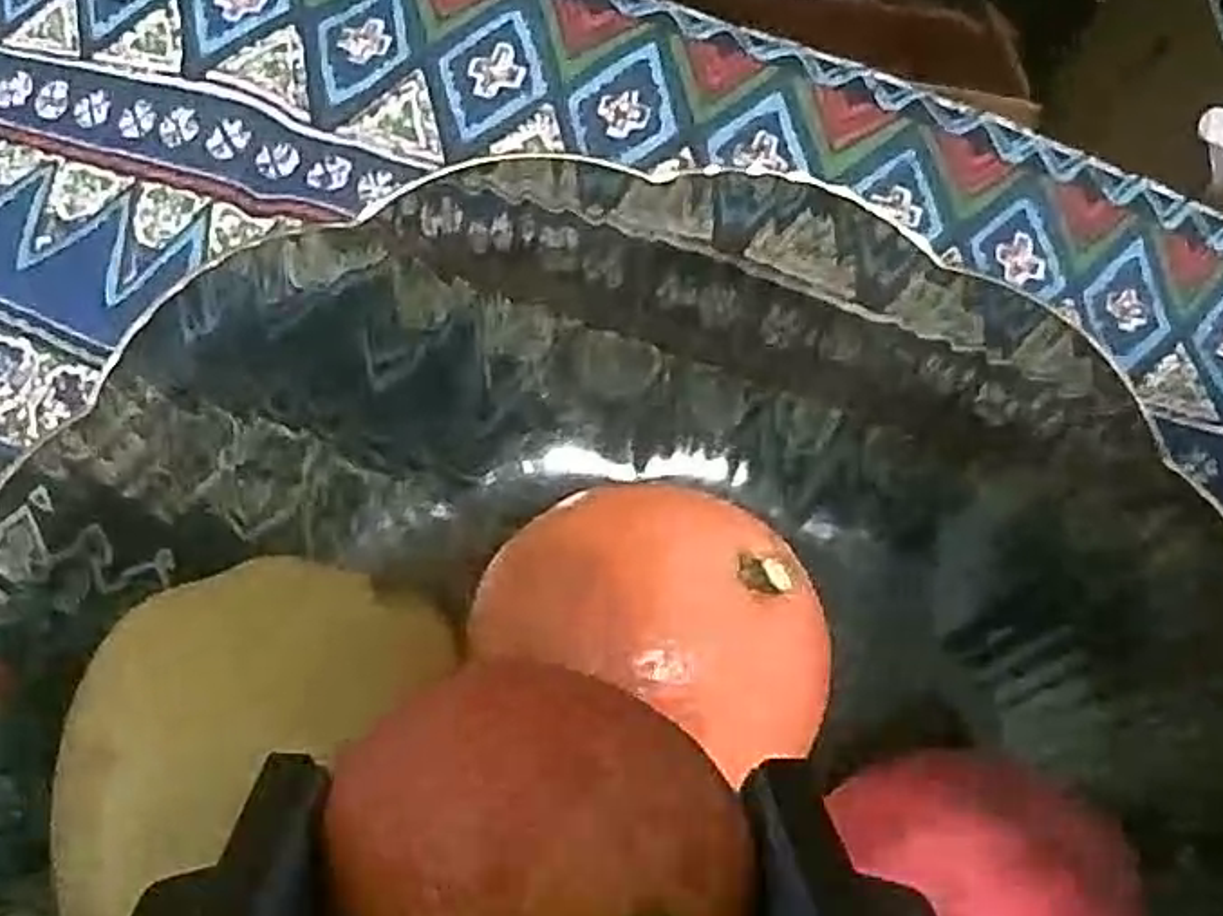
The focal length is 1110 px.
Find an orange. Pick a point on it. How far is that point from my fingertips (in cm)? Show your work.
Where the fingertips would meet: at (525, 784), depth ≈ 13.1 cm
Orange: at (662, 615), depth ≈ 16.7 cm
Ahead = object depth - fingertip depth = 16.7 - 13.1 = 3.6 cm
Right of the fingertips ≈ 2.1 cm
Down from the fingertips ≈ -1.7 cm
Distance = √(ahead² + right² + down²) = √(3.6² + 2.1² + (-1.7)²) = 4.5 cm
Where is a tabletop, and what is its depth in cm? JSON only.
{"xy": [103, 73], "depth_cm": 26.4}
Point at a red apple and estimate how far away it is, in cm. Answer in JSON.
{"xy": [1003, 869], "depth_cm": 14.7}
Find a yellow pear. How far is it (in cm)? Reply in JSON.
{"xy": [212, 703], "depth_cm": 15.0}
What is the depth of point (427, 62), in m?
0.27
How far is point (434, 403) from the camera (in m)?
0.24
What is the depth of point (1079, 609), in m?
0.21
